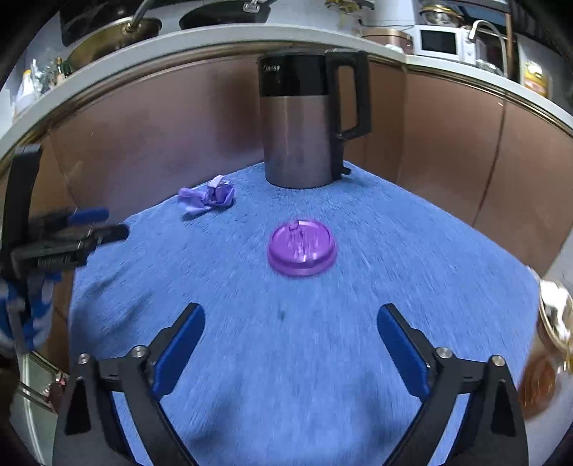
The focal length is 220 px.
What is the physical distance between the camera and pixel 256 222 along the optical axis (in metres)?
0.310

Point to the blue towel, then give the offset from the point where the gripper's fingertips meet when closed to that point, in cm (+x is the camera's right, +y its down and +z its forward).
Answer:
[411,244], offset (15.2, -3.6, 12.2)

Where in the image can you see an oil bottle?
(540, 380)

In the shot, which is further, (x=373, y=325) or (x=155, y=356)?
(x=373, y=325)

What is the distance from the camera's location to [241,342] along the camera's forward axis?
0.587 feet

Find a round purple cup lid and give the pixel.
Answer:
[303,247]

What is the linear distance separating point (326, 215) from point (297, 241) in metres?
0.086

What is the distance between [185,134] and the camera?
14.51 inches

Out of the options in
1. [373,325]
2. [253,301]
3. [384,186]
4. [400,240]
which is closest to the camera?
[373,325]

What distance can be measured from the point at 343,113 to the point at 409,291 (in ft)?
1.991

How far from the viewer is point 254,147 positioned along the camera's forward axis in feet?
1.577

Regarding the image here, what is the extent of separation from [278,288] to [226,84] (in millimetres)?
416

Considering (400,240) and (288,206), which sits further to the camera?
(288,206)

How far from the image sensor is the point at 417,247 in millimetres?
246

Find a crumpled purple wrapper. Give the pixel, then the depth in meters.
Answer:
[210, 195], 0.334 meters

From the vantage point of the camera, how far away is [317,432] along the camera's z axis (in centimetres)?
11.6

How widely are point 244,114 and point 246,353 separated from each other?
0.459 m

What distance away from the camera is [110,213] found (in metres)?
0.343

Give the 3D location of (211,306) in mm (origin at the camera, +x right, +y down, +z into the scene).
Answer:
(-81, 64, 210)

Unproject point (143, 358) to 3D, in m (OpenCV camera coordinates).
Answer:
(-0.055, 0.043, 0.061)

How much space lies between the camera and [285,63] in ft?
0.809
